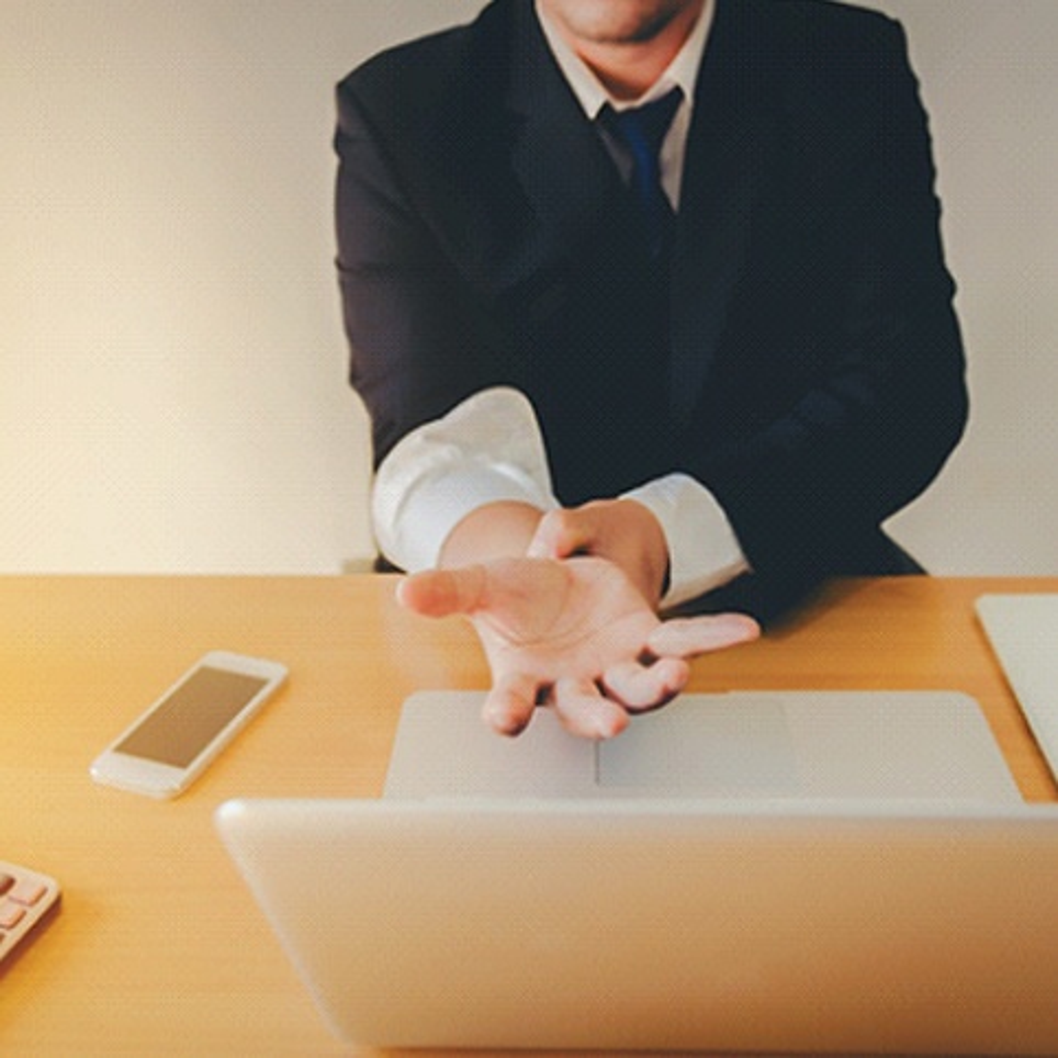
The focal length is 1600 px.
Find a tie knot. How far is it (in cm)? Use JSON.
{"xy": [644, 124], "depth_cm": 113.4}
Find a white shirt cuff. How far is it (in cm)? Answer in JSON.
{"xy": [457, 475], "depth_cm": 105.9}
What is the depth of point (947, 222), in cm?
110.5
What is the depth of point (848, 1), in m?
1.062
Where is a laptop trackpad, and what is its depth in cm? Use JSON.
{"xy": [703, 751], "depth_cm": 79.0}
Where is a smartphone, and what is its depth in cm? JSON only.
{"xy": [187, 725], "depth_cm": 81.9}
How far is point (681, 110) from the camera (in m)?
1.136
